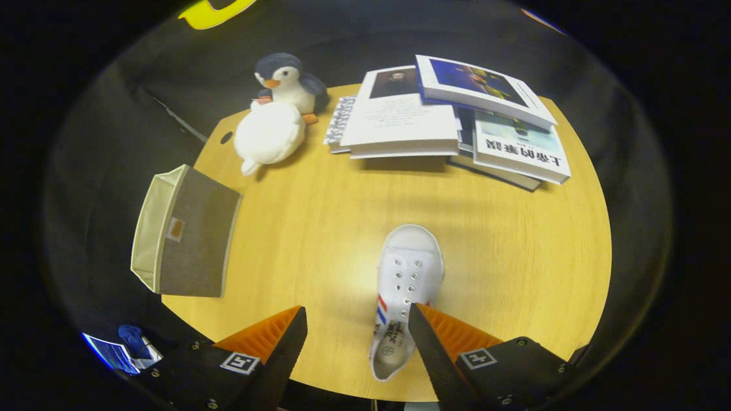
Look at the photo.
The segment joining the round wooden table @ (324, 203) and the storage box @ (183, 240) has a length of 29 cm.
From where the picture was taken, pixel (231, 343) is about 7 cm away.
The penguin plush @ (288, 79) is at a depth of 36 cm.
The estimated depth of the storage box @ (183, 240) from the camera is 28 cm.
